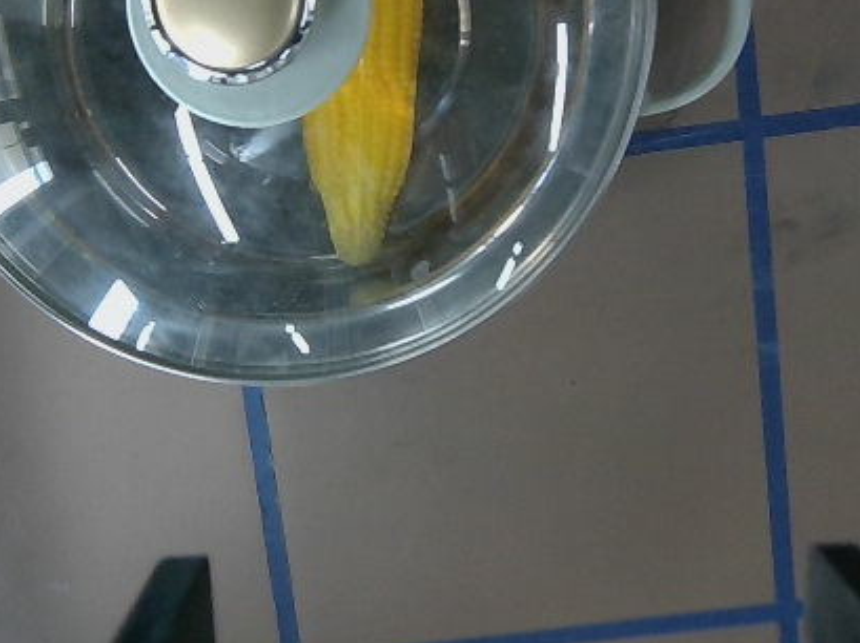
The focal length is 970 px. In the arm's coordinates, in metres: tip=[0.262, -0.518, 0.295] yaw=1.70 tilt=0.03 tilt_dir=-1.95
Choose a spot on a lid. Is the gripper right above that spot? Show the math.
Lid: pixel (137, 11)
Spot straight below the gripper: (473, 285)
Error right in the image ~ -0.093 m
Error up in the image ~ 0.105 m
Image right, in the arm's axes = (cos(yaw), sin(yaw)) = (cos(1.70), sin(1.70)) = (-0.129, 0.992)
Image up, in the arm's axes = (-sin(yaw), cos(yaw)) = (-0.992, -0.129)
Move = error right * image right + error up * image up = -0.093 * (-0.129, 0.992) + 0.105 * (-0.992, -0.129) = (-0.092, -0.106) m
New position = tip + move = (0.262, -0.518) + (-0.092, -0.106) = (0.170, -0.624) m
Distance to move = sqrt((-0.092)**2 + (-0.106)**2) = 0.140 m
Lined up (within 0.02 m)? 0.140 >= 0.02, so no
